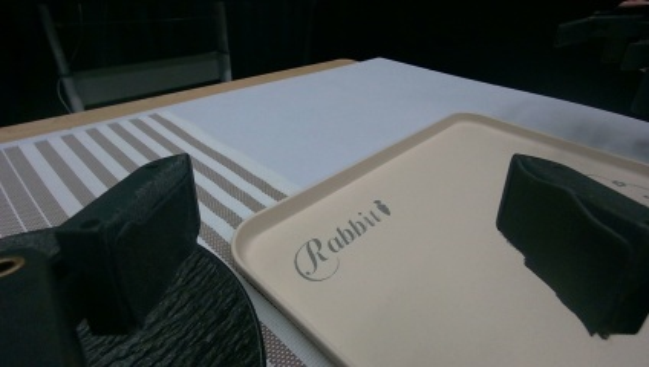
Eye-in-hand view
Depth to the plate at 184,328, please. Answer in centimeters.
about 16.1 cm
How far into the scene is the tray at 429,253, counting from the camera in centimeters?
about 23.3 cm
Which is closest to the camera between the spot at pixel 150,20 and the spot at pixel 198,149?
the spot at pixel 198,149
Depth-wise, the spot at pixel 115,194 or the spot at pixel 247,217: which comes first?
the spot at pixel 115,194
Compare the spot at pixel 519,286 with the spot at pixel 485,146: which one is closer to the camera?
the spot at pixel 519,286
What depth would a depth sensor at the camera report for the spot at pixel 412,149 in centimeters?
about 36.7 cm
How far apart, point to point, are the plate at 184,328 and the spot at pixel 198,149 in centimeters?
about 21.6 cm
